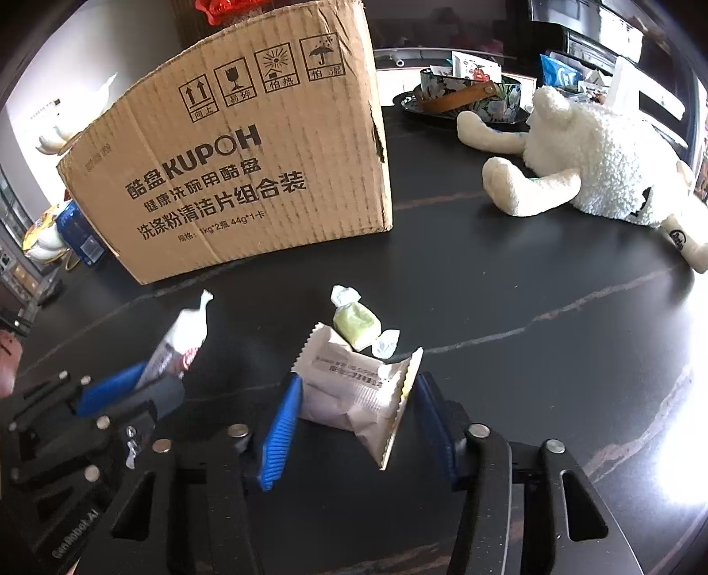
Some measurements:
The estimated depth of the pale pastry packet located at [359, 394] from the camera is ninety-nine millimetres.
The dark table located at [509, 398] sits one hundred twelve millimetres from the camera.
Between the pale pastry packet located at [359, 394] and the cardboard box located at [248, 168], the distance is one hundred twenty-seven millimetres.
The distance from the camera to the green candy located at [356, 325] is one hundred thirty-six millimetres.
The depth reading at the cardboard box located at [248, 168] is one hundred twenty-seven millimetres.
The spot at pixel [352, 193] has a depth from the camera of one hundred forty-eight millimetres.
